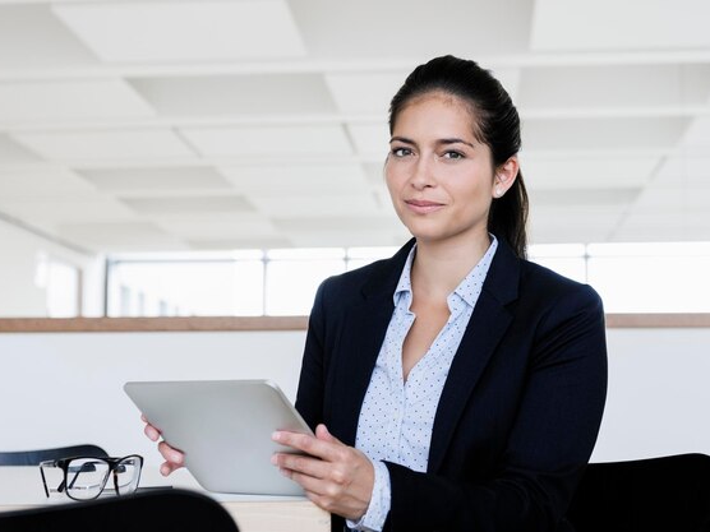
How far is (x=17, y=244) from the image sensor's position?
10.2 metres

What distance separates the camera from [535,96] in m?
6.08

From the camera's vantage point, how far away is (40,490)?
1348 mm

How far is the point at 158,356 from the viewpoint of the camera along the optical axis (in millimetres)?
2617

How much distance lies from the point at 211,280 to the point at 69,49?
7505mm

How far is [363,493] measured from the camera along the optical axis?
1.24 m

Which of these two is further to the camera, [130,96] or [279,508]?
[130,96]

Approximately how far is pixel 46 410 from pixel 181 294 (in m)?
10.4

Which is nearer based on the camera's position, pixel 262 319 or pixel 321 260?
pixel 262 319

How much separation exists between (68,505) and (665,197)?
8.79 metres

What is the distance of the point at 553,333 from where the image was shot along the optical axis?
4.93 ft

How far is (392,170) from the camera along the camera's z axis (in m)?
1.63

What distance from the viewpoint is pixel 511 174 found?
1705mm

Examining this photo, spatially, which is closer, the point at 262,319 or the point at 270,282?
the point at 262,319

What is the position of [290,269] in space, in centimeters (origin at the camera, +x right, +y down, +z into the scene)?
(-77, 5, 1209)

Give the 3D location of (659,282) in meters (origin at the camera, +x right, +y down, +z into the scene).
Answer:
(3.37, 0.18, 11.19)

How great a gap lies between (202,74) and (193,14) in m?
0.84

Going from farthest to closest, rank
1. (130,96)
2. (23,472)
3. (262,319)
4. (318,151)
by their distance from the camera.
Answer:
1. (318,151)
2. (130,96)
3. (262,319)
4. (23,472)

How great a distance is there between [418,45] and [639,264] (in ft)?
23.2

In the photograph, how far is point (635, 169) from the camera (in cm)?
788

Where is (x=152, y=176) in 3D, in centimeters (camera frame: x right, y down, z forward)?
(-168, -74, 834)

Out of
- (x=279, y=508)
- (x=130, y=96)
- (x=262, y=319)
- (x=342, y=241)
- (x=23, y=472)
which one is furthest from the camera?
(x=342, y=241)

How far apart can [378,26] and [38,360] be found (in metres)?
2.98
